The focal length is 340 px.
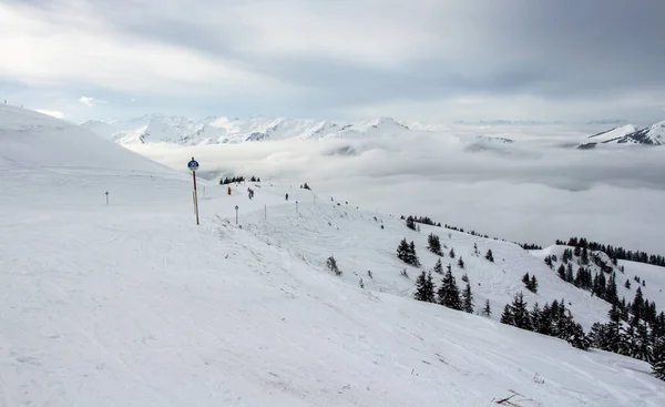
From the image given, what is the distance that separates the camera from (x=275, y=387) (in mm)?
7723

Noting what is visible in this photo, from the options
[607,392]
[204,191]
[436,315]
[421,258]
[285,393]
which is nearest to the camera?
[285,393]

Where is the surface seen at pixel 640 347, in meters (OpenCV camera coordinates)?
(44.80, 20.99, 49.34)

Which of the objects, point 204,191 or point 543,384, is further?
point 204,191

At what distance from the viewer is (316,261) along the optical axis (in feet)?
140

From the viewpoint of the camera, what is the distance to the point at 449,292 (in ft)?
151

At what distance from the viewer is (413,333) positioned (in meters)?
15.6

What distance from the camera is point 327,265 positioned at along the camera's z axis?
140 feet

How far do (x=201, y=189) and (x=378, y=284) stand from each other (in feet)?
98.9

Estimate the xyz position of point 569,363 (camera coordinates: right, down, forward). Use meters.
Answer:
(13.31, 8.97, 19.05)

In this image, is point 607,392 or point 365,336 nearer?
point 365,336

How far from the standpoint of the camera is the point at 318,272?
22516 mm

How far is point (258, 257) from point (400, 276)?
39.9 m

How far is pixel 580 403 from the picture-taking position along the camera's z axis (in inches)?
500

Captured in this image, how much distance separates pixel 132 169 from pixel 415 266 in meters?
51.0

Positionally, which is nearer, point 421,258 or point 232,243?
point 232,243

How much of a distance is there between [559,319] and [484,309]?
16.8 m

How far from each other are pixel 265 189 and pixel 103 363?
6987 cm

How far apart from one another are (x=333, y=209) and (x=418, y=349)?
60278 mm

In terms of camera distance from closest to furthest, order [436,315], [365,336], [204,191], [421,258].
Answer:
[365,336] → [436,315] → [204,191] → [421,258]

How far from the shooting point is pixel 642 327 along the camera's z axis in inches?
2200

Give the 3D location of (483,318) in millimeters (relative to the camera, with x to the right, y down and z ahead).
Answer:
(11641, 8869, 26062)

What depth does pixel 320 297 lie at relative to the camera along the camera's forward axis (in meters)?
16.3
